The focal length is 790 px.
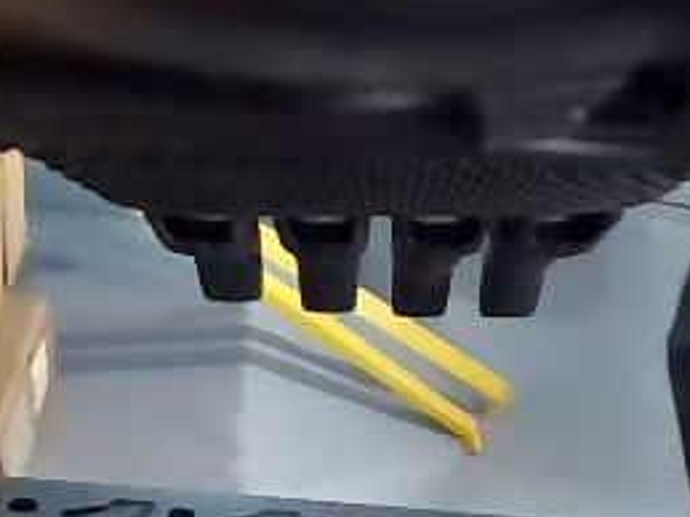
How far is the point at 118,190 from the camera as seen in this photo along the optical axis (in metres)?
0.077

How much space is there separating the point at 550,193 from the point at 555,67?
0.018 m

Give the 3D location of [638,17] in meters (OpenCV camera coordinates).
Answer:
(0.018, -0.014, 0.053)

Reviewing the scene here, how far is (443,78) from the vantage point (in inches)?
2.24

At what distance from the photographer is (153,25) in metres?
0.055

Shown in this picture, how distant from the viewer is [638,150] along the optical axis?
6.2 cm

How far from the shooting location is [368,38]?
5.5 cm

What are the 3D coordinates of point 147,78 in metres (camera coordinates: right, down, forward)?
(-0.013, -0.012, 0.057)

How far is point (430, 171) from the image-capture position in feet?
0.227

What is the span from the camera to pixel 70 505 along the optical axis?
0.964 feet

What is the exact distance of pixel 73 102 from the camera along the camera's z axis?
0.195 ft

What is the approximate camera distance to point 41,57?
56 millimetres

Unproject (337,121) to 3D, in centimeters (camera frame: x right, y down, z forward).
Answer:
(0.0, -0.9, 6.0)
